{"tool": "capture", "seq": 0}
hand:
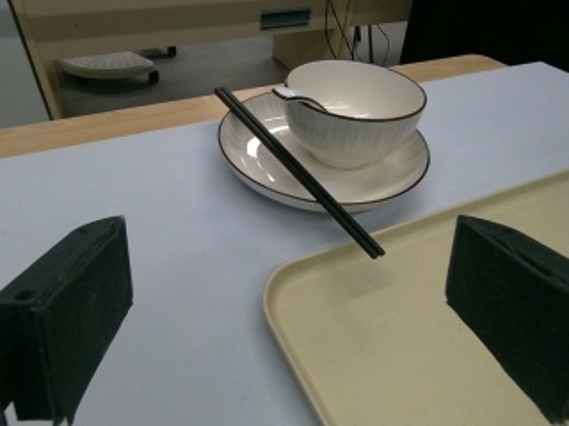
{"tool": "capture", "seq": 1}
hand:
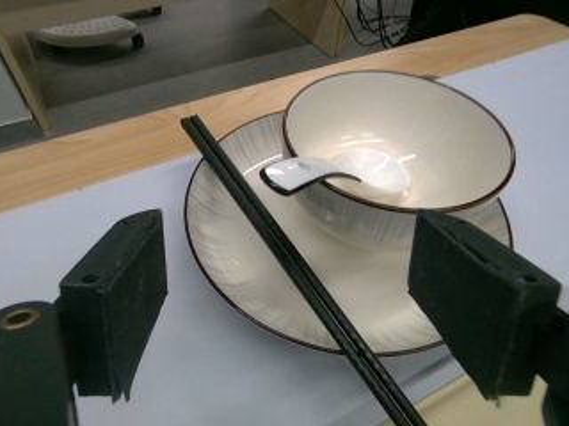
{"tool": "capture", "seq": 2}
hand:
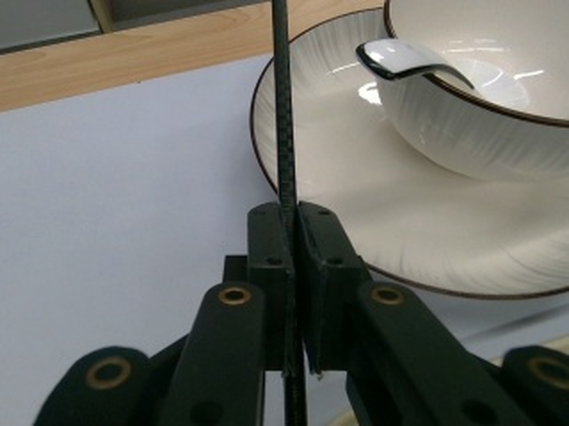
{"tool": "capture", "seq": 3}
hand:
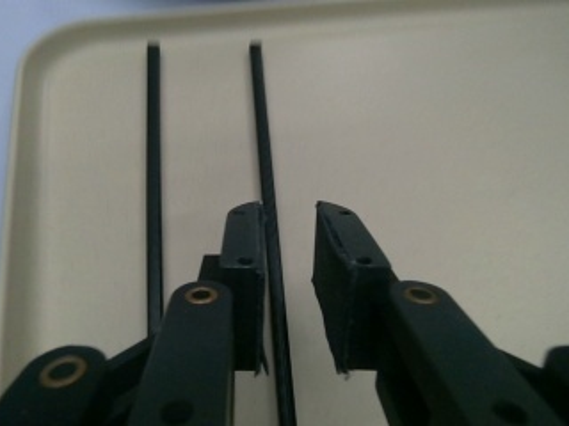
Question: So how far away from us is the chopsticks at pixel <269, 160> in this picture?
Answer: ~15.4 centimeters

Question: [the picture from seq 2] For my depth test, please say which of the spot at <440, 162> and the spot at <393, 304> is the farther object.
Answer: the spot at <440, 162>

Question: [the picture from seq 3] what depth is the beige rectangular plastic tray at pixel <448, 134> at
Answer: ~17.8 centimeters

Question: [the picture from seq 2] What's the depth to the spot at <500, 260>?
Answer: ~17.5 centimeters

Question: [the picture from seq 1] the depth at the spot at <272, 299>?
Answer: ~20.5 centimeters

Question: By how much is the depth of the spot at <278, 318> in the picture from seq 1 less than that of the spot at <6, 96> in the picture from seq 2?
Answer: 7.2 centimeters

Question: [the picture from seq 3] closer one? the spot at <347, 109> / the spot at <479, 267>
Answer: the spot at <479, 267>

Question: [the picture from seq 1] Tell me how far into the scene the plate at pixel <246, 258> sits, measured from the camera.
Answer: ~22.3 centimeters

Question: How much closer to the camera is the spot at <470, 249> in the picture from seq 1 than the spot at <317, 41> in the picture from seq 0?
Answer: 166.8 centimeters

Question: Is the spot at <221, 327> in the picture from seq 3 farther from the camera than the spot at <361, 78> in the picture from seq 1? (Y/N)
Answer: N

